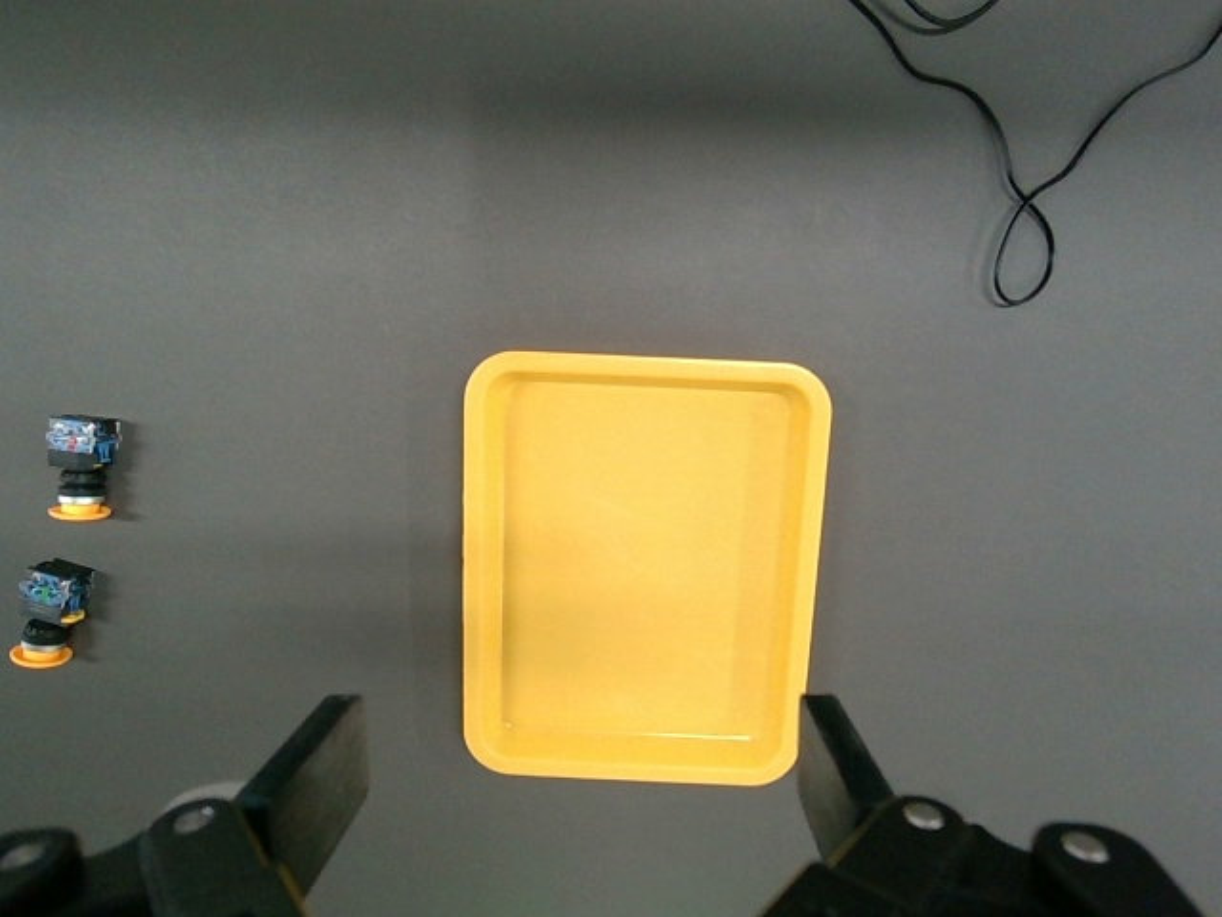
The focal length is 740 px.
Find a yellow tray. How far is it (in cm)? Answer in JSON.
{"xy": [650, 574], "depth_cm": 58.0}
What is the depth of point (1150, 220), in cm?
52.6
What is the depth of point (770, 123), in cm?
52.1
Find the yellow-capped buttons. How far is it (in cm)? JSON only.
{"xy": [48, 612], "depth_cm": 57.0}
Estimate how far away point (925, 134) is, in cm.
52.0
